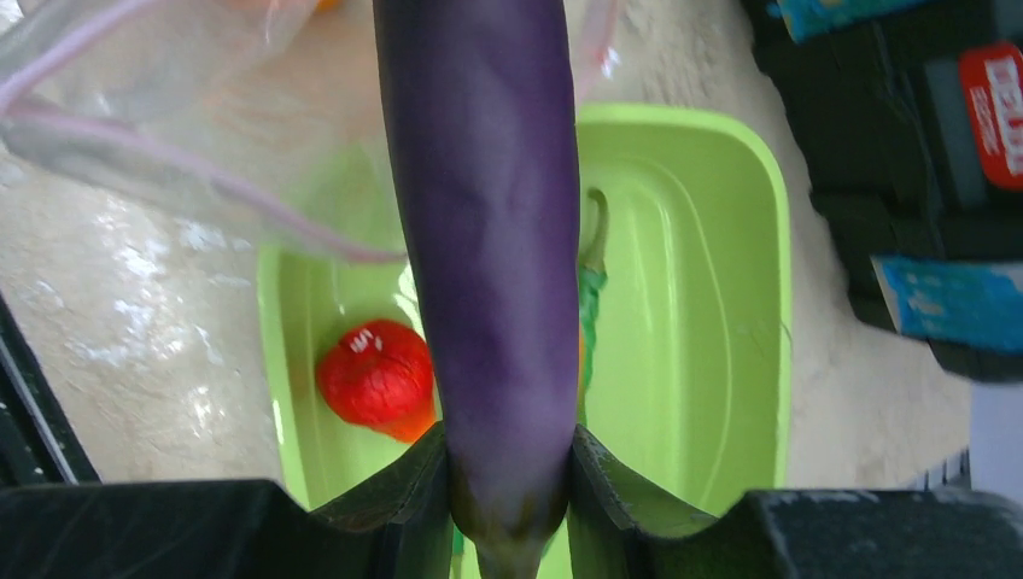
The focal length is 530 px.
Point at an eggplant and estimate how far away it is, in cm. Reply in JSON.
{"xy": [478, 93], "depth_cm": 8.9}
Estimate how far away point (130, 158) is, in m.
0.246
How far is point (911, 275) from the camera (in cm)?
33.0
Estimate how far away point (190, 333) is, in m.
0.270
